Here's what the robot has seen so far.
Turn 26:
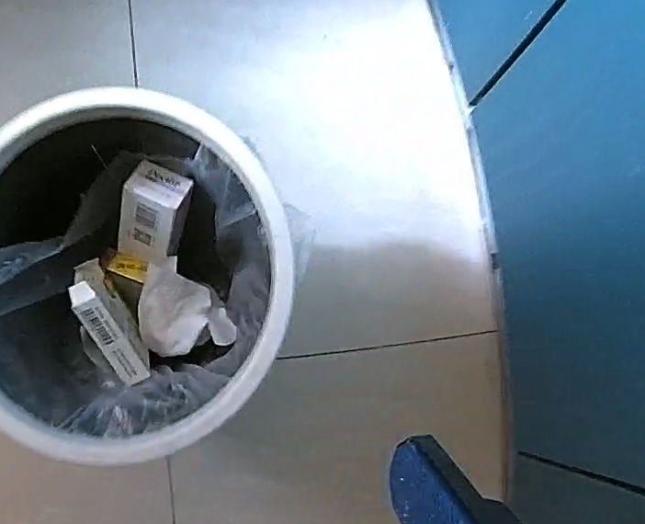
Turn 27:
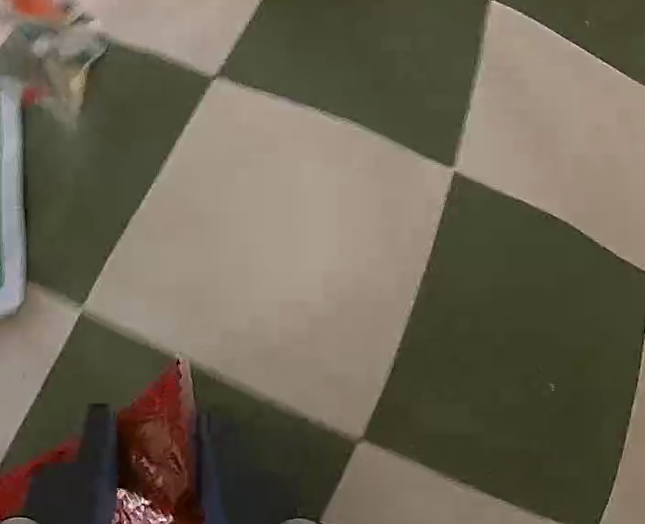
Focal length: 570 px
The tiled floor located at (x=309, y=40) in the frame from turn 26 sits sixty-three centimetres from the camera.
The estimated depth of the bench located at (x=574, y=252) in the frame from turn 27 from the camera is eighteen centimetres.
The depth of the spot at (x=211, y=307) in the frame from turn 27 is fifteen centimetres.
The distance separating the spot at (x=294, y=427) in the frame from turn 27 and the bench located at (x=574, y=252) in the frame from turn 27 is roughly eleven centimetres.
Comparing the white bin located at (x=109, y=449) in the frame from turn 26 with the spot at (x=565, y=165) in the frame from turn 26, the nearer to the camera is the white bin located at (x=109, y=449) in the frame from turn 26.
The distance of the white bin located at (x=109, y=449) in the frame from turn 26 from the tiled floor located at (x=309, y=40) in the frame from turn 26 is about fifty centimetres.
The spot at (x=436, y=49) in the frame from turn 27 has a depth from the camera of nineteen centimetres.
